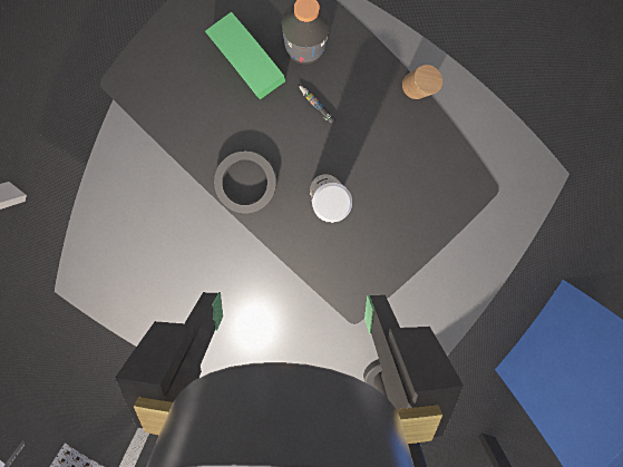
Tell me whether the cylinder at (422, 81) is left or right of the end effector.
Right

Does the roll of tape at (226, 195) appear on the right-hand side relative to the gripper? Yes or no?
No

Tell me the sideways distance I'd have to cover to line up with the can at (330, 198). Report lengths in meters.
0.04 meters right

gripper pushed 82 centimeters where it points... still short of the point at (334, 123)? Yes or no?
No

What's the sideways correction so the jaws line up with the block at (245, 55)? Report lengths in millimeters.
85 millimeters left

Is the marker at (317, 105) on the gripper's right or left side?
Right

